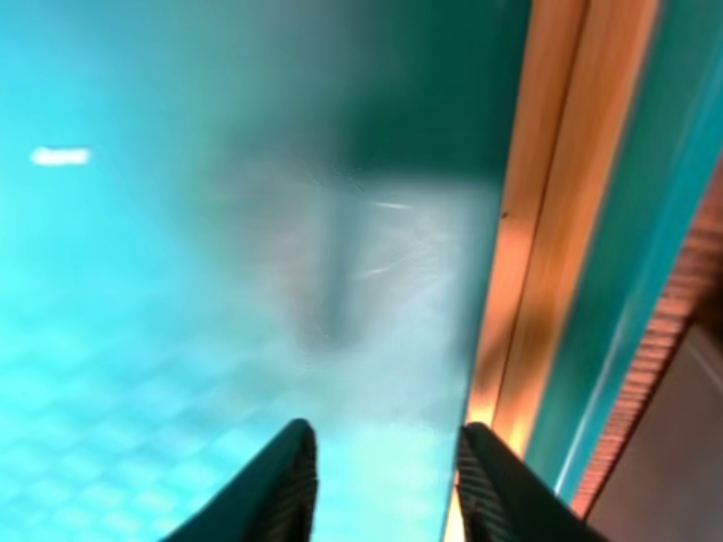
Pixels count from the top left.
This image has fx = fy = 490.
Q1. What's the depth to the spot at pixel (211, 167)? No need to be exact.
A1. 3 in

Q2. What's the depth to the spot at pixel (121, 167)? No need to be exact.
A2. 3 in

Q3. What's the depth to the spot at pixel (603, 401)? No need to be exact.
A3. 4 in

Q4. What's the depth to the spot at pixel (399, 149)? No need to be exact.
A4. 3 in

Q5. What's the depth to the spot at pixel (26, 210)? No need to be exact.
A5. 4 in

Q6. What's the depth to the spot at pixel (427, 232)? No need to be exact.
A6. 3 in

